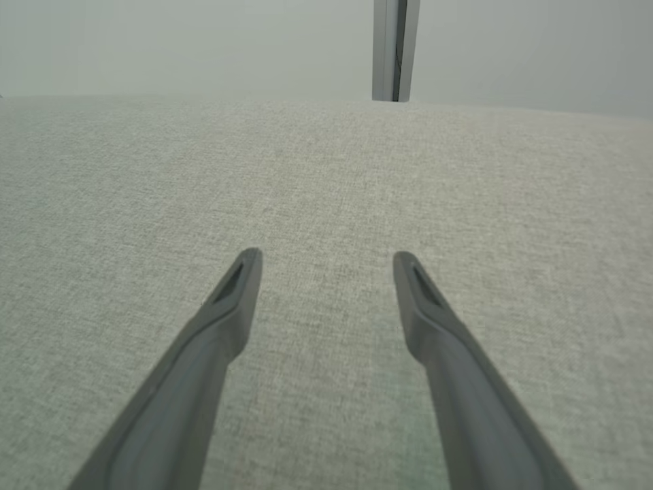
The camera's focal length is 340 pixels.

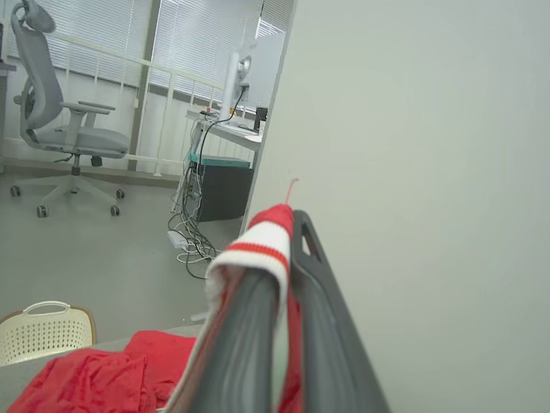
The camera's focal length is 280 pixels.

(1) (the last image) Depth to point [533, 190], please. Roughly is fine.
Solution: 417 mm
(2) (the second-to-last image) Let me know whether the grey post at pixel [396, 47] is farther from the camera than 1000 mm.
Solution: no
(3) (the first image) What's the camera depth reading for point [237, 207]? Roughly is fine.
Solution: 174 mm
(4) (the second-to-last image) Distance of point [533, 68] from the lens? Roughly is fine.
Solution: 465 mm
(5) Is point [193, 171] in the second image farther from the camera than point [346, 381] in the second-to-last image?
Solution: yes
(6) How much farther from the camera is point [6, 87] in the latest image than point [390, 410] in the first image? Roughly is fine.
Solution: 2075 mm
